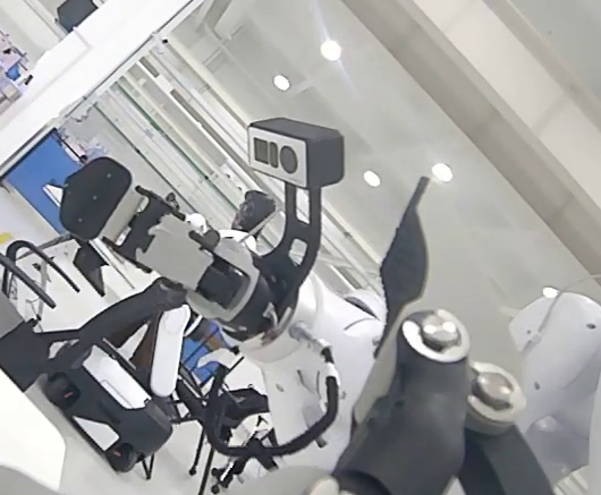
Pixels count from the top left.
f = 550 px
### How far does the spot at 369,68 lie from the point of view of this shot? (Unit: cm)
Approximately 521.6 cm.

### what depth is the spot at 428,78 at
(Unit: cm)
Approximately 505.2 cm.

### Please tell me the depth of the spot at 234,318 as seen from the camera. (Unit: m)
Approximately 0.361 m.

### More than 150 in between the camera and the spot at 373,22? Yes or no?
Yes.

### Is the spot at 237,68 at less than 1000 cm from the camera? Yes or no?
Yes.

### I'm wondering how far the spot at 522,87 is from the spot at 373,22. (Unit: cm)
Approximately 129.9 cm.

